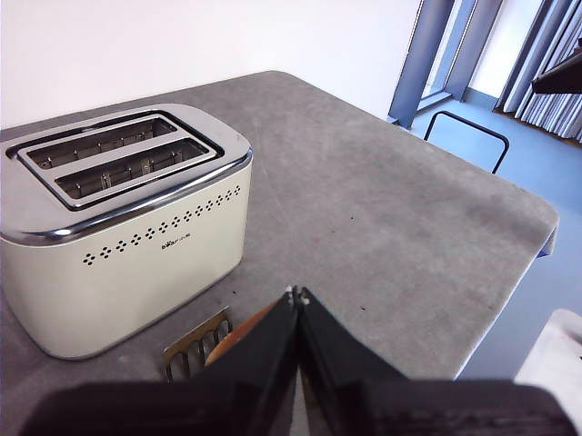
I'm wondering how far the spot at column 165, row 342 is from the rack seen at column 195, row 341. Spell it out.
five centimetres
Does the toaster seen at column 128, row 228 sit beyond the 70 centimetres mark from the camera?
no
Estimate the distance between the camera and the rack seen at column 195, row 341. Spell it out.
forty-two centimetres
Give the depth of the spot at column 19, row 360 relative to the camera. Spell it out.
forty-one centimetres
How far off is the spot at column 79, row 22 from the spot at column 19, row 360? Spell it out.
fifty-nine centimetres
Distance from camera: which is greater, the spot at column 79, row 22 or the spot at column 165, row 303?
the spot at column 79, row 22
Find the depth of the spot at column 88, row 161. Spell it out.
thirty-eight centimetres
